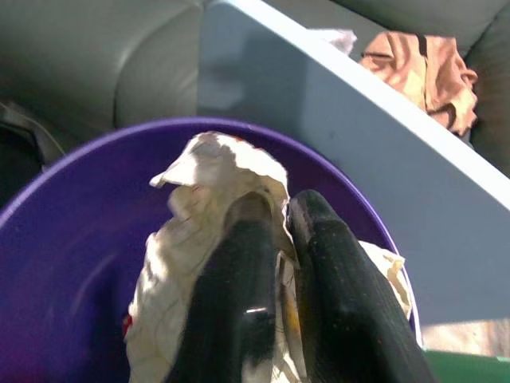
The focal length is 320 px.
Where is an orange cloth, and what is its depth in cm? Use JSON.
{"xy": [424, 67], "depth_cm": 57.9}
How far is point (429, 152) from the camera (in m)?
0.226
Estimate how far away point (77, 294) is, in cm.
27.4
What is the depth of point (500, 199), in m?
0.216
